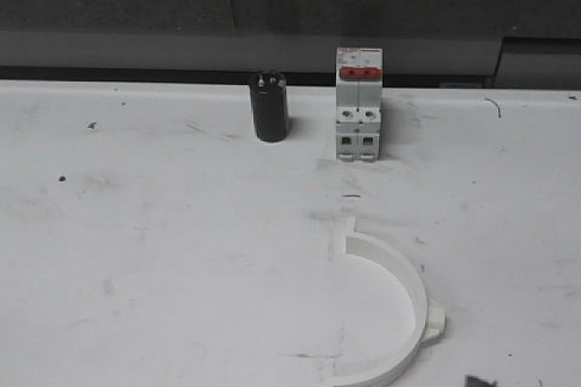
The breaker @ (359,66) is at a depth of 45.9 centimeters.
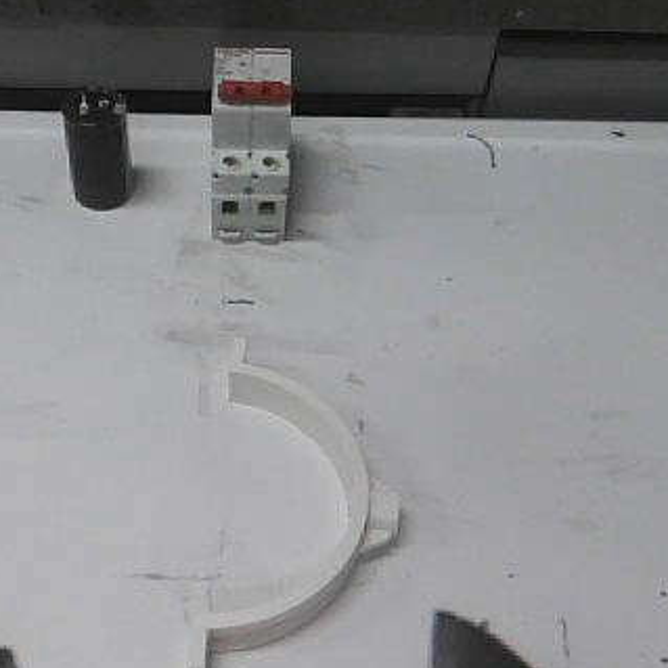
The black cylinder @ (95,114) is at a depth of 47.5 centimeters.
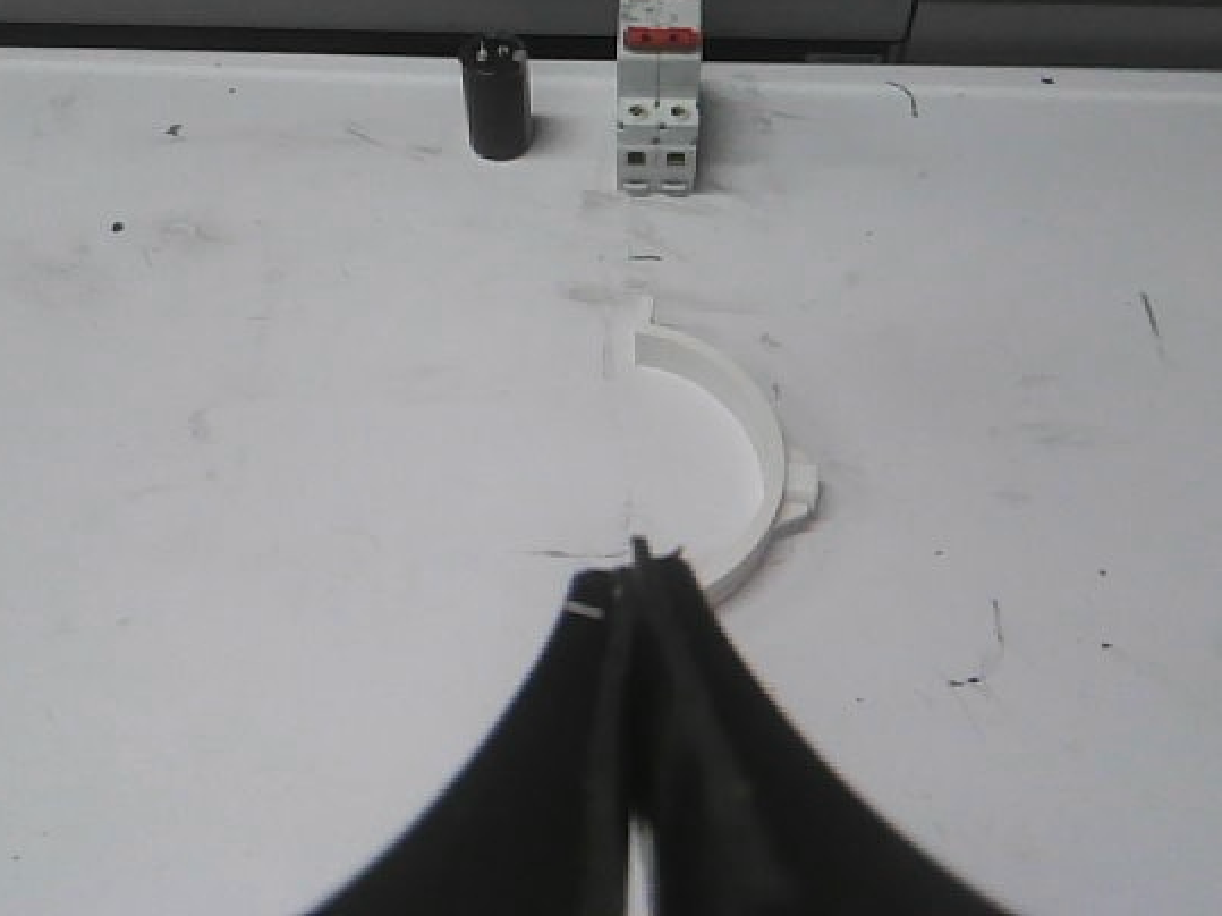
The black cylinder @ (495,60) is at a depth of 48.5 centimeters.
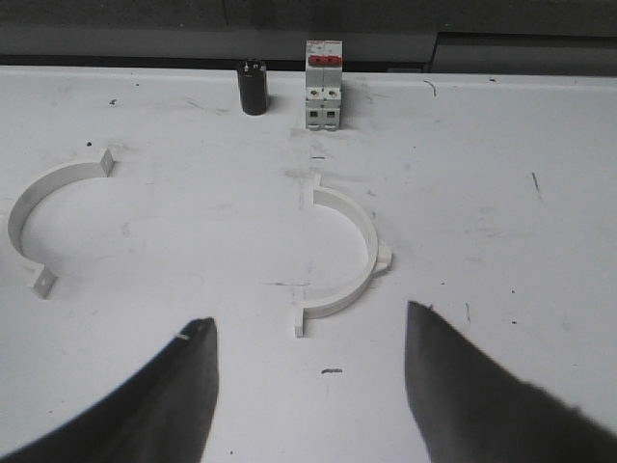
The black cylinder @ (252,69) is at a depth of 47.4 centimeters.
